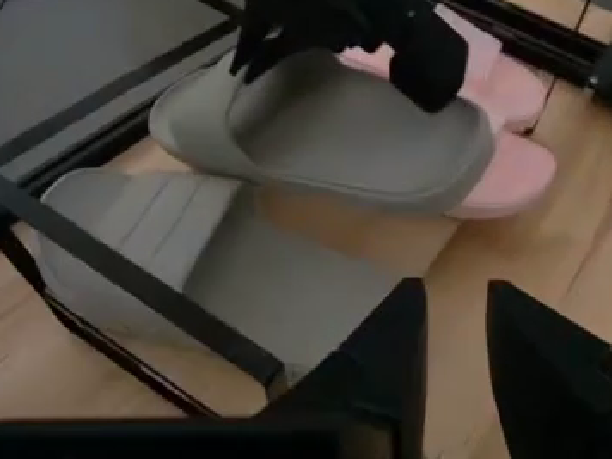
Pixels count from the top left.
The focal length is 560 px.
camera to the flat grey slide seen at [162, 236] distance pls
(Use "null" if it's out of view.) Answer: 34.2 centimetres
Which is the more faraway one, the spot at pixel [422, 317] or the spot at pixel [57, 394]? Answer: the spot at pixel [57, 394]
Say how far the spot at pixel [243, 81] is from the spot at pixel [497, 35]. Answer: 40.3 centimetres
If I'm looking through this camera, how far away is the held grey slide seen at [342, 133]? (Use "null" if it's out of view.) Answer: 34.7 centimetres
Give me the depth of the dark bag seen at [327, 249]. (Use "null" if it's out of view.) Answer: null
